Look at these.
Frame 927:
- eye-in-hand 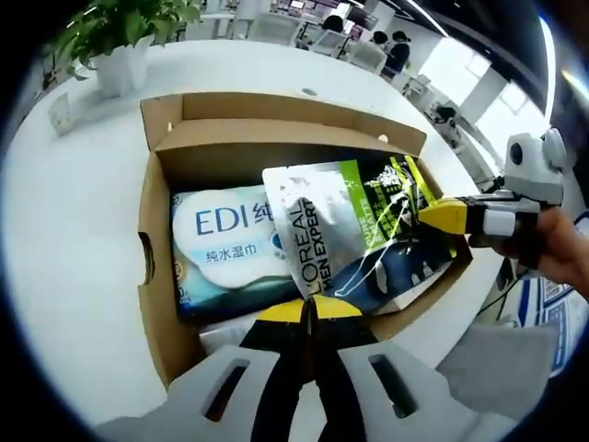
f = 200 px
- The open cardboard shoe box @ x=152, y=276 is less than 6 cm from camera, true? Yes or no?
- no
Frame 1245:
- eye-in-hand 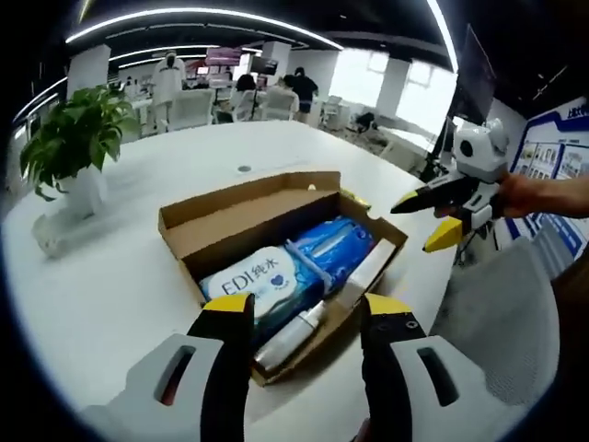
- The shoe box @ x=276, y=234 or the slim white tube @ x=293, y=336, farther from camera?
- the shoe box
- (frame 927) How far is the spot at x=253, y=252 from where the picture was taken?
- around 12.1 cm
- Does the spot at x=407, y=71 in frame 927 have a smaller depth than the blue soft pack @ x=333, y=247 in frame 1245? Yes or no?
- no
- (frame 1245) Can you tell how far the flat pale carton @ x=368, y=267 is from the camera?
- around 25.3 cm
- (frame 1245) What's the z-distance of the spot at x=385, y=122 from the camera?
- around 457.4 cm
